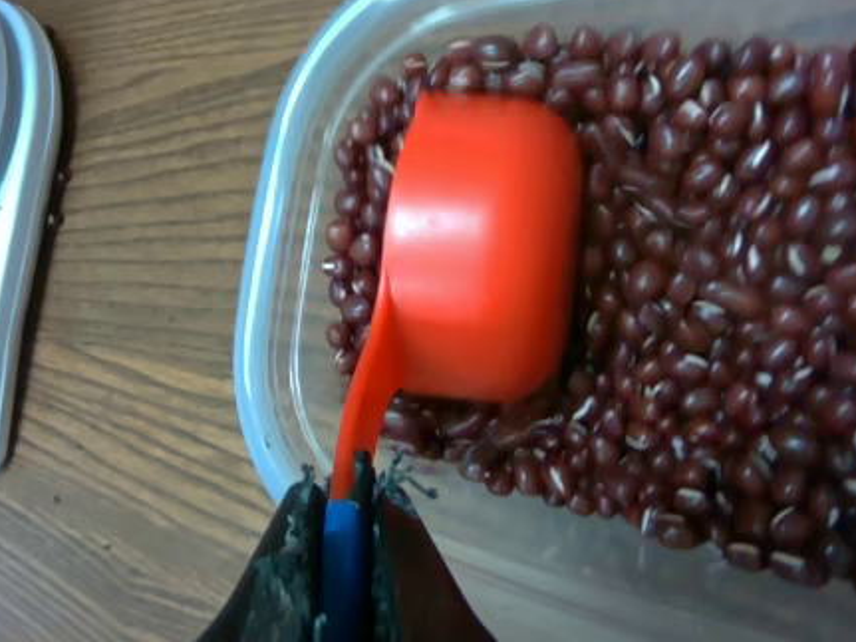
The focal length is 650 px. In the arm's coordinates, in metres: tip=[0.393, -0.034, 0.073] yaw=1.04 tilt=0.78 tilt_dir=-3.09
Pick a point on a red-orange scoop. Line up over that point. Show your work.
Red-orange scoop: pixel (465, 336)
Going straight down, the gripper lands at: (475, 485)
Offset right in the image: about 0.010 m
Offset up in the image: about 0.029 m
Image right, in the arm's axes = (cos(yaw), sin(yaw)) = (cos(1.04), sin(1.04)) = (0.506, 0.862)
Image up, in the arm's axes = (-sin(yaw), cos(yaw)) = (-0.862, 0.506)
Move = offset right * image right + offset up * image up = 0.010 * (0.506, 0.862) + 0.029 * (-0.862, 0.506) = (-0.020, 0.023) m
New position = tip + move = (0.393, -0.034) + (-0.020, 0.023) = (0.373, -0.011) m
Length of the move = sqrt((-0.020)^2 + 0.023^2) = 0.030 m
Lined up already (within 0.02 m)? 0.030 >= 0.02, so no
